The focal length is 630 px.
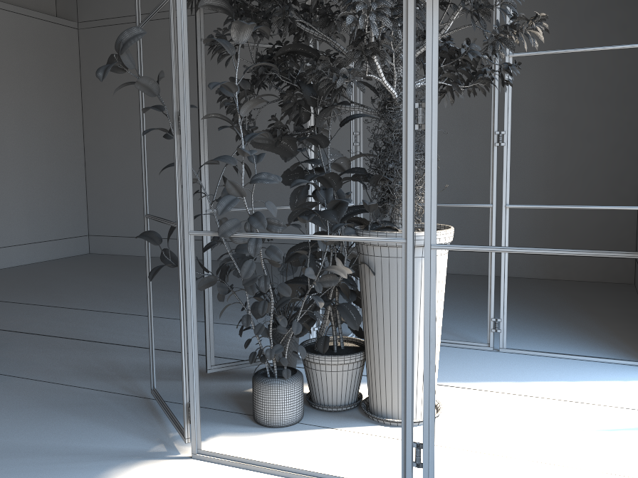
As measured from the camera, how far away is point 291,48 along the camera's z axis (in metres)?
3.73

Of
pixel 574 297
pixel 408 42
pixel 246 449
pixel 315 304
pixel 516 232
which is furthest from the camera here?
pixel 516 232

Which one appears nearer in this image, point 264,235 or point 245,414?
point 264,235

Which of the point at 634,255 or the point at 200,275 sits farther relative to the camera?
the point at 200,275

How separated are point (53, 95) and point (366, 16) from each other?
885 cm

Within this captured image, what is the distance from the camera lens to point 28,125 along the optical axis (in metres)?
9.69

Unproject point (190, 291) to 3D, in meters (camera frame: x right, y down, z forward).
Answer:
(-0.62, 0.25, 3.06)

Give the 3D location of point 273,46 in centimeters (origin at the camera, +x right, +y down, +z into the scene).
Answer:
(-27, -114, 374)

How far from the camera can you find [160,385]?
425 centimetres

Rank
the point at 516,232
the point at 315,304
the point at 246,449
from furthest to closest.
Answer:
the point at 516,232 > the point at 315,304 > the point at 246,449

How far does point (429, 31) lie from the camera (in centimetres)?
248

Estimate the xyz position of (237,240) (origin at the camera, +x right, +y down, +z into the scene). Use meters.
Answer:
(-0.40, 0.01, 3.07)

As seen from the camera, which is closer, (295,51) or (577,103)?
(295,51)

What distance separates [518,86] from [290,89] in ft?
16.1

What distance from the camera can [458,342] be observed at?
5.05 m

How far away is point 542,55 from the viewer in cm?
773

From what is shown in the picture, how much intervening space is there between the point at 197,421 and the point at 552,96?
250 inches

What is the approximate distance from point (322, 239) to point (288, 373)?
3.54 ft

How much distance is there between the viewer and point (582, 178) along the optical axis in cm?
769

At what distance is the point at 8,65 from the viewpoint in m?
9.32

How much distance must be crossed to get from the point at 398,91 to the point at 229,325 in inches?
123

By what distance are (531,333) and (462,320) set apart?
0.69 m

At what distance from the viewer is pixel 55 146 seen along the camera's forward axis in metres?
10.2
